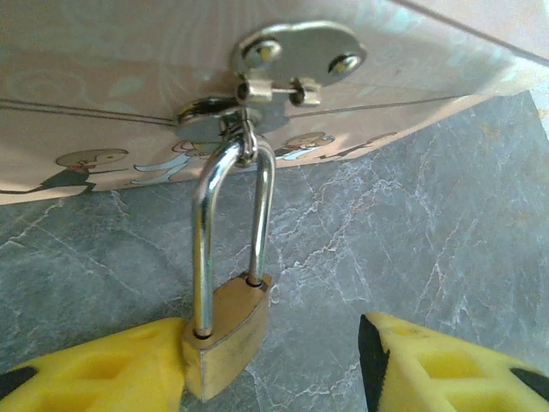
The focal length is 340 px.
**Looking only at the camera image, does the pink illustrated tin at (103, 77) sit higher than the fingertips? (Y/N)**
Y

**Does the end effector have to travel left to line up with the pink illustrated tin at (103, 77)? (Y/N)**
Y

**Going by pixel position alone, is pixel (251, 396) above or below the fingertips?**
below

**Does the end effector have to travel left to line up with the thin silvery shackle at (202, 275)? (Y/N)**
Y

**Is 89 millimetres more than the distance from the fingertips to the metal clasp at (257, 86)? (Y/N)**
Y

